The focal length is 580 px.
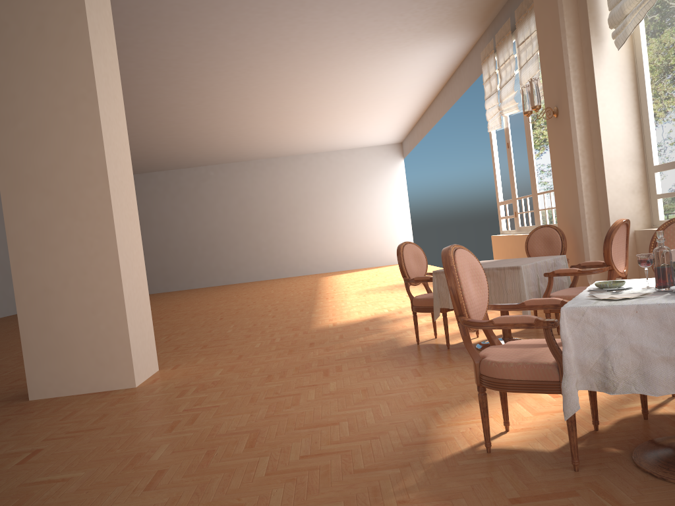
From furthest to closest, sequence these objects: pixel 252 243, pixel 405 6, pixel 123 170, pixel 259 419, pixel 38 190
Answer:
pixel 252 243, pixel 405 6, pixel 123 170, pixel 38 190, pixel 259 419

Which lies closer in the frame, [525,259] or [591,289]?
[591,289]

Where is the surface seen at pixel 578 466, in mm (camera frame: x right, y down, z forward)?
(945, 808, 2292)

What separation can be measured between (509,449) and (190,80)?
8.86 m

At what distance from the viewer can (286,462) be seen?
2.76 m

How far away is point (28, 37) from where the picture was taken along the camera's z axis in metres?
4.77

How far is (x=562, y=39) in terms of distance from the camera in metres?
5.11

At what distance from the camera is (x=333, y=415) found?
342 centimetres

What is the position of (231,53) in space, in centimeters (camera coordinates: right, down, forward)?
(-159, -311, 879)

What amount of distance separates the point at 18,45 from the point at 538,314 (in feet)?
17.7

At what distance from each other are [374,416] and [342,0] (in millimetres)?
5781

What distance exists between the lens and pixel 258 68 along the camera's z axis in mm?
9683

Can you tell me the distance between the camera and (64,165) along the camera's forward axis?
4.81m

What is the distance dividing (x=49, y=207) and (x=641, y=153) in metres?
4.96

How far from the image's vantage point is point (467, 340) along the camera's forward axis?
8.49 ft

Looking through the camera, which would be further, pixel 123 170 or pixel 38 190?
pixel 123 170

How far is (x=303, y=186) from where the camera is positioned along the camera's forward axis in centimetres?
1942

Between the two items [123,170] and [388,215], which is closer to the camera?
[123,170]

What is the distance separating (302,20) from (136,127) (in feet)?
20.8

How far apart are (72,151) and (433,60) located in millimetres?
7318

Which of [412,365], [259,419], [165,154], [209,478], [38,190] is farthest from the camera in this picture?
[165,154]

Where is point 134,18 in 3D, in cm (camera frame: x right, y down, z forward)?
(-247, -295, 713)

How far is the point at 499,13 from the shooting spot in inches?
331
